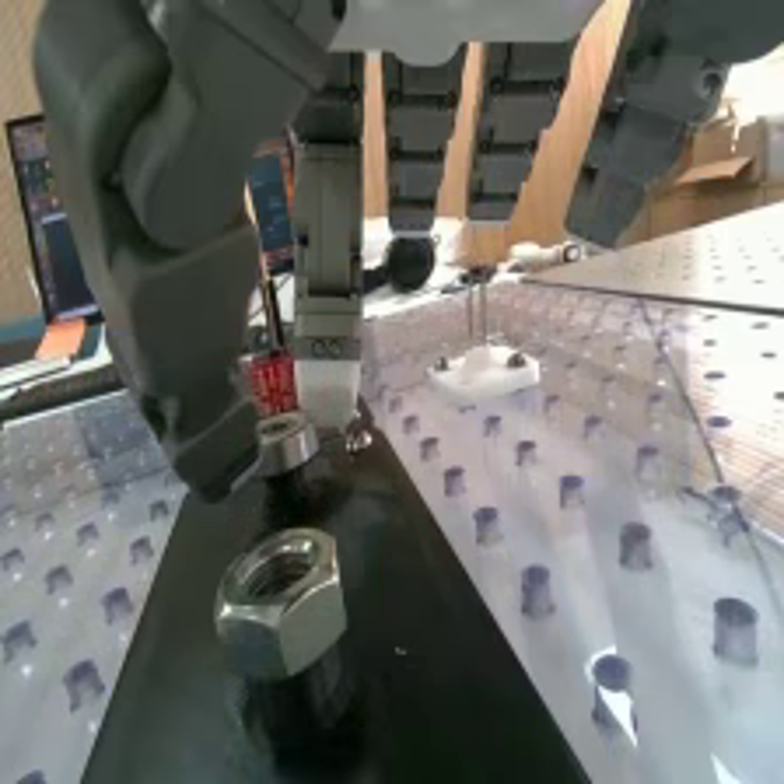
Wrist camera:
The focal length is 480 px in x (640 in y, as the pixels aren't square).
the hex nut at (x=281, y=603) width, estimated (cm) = 1.8
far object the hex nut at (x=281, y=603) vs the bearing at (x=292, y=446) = bearing
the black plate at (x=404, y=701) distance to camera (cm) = 7.3
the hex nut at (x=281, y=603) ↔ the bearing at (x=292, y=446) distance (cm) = 6.9
